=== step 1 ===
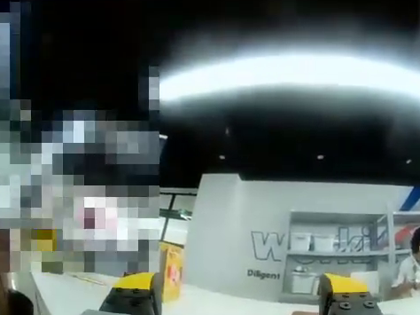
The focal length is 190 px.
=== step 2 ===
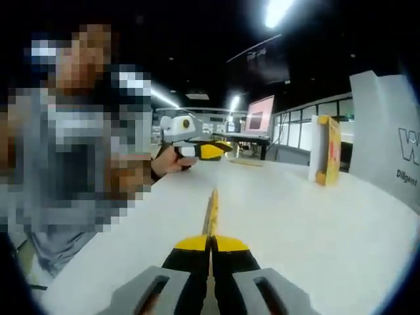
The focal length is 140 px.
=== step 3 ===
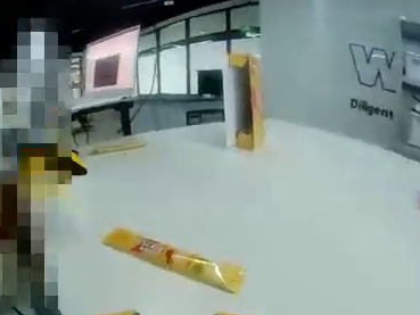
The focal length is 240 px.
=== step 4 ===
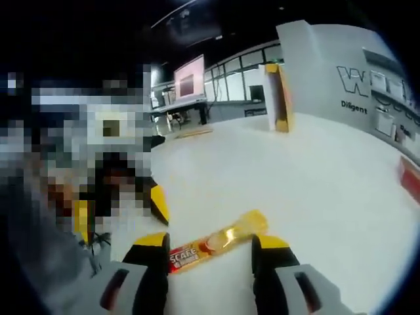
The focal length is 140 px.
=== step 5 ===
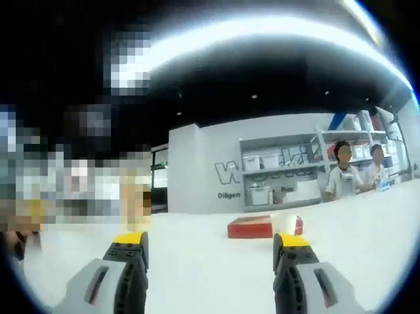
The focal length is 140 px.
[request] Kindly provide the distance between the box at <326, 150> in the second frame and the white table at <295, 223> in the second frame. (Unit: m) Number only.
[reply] 0.36
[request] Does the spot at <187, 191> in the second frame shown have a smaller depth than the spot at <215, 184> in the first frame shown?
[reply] Yes
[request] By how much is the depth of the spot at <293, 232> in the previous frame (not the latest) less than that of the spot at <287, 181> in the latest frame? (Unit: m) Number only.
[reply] 2.51
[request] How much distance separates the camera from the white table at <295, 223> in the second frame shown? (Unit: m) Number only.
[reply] 0.17
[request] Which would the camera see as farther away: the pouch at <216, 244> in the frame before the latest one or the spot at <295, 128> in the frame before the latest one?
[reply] spot at <295, 128> in the frame before the latest one
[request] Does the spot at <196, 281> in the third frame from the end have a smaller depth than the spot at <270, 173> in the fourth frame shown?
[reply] Yes
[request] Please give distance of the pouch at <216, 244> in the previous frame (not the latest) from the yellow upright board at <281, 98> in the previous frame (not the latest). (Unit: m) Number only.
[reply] 0.47
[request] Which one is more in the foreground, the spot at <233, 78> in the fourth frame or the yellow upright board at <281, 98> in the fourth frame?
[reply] yellow upright board at <281, 98> in the fourth frame
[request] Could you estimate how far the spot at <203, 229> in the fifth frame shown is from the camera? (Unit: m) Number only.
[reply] 0.55
